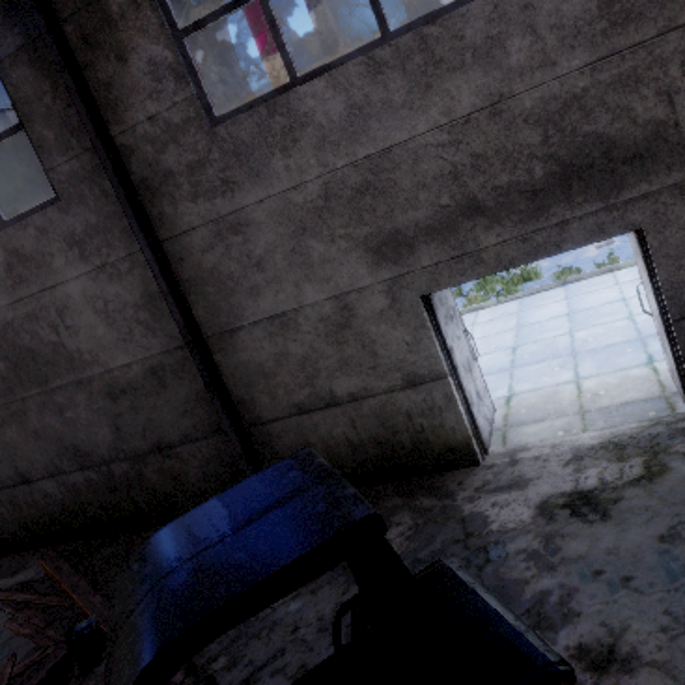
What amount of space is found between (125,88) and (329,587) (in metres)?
5.98

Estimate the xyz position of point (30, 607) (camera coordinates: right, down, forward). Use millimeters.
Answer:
(-4114, 3482, 8335)

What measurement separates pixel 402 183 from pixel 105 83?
3.74 meters

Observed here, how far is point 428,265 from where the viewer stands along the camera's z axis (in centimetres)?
653

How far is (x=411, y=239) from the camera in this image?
6.48 m

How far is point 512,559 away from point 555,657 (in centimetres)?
267

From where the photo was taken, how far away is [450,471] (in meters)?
7.38

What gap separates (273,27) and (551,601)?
6078 millimetres

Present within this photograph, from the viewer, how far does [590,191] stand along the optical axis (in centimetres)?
575

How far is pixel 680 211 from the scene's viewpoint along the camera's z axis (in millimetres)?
5569

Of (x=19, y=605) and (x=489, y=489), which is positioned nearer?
(x=489, y=489)

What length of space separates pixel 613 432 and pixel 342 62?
16.5 ft

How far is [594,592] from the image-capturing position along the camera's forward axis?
480 centimetres

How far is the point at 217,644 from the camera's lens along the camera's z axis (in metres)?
6.12

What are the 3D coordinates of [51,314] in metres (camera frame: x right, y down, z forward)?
(-4.03, -0.42, 8.45)

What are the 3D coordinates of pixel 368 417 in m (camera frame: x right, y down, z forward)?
(0.34, 0.90, 7.46)

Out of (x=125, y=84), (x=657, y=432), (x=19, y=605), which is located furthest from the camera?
(x=19, y=605)

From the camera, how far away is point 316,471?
10.1 ft

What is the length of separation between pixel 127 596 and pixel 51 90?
6551mm

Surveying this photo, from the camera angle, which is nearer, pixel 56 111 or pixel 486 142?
pixel 486 142

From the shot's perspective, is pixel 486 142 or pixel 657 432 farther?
pixel 657 432

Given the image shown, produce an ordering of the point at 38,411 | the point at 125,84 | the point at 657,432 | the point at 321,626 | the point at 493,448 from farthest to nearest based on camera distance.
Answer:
the point at 38,411 → the point at 493,448 → the point at 125,84 → the point at 657,432 → the point at 321,626

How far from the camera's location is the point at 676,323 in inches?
234
